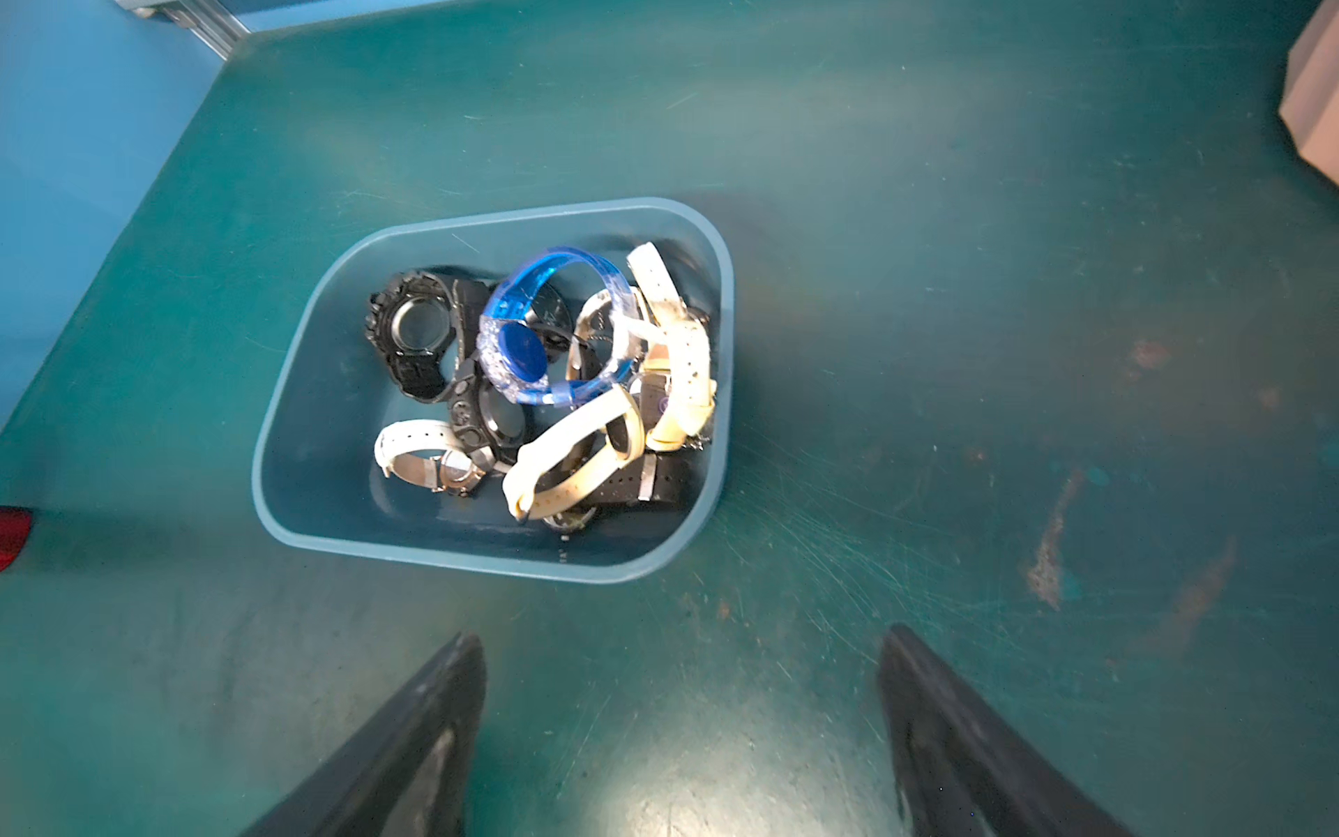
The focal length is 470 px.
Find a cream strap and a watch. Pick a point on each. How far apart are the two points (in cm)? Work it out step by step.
Cream strap: at (541, 455), depth: about 21.5 cm
Watch: at (429, 303), depth: about 27.9 cm
Gap in the image plane: about 11.4 cm
Depth gap = 27.9 - 21.5 = 6.4 cm
Total distance = sqrt(gap in the image plane^2 + depth gap^2) = sqrt(11.4^2 + 6.4^2) = 13.1 cm
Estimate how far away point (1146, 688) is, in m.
0.18
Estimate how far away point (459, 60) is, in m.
0.42
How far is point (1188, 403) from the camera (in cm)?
20.5
